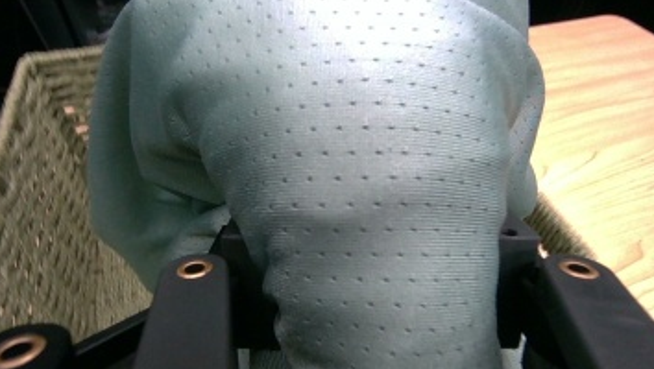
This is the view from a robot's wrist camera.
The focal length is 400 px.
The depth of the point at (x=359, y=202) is 0.066 meters.
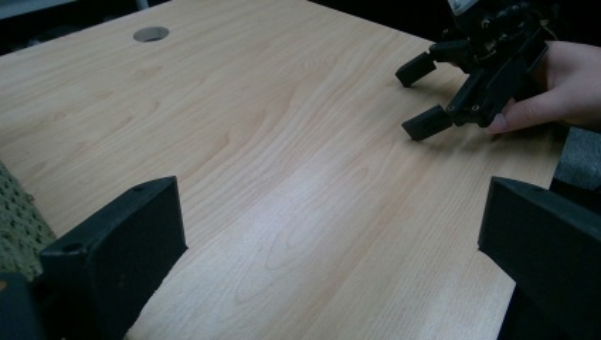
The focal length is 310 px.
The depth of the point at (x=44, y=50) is 0.408 meters.
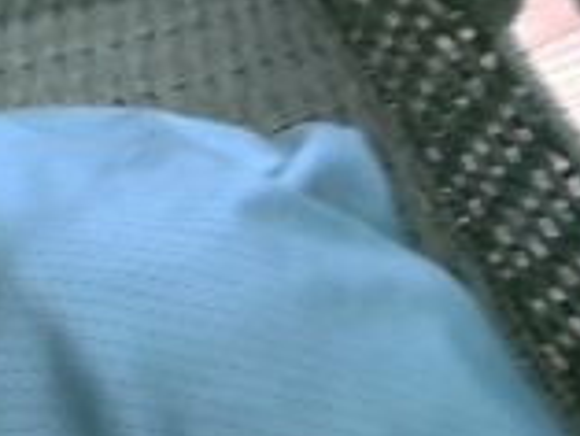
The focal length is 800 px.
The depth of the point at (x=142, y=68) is 0.276 meters.
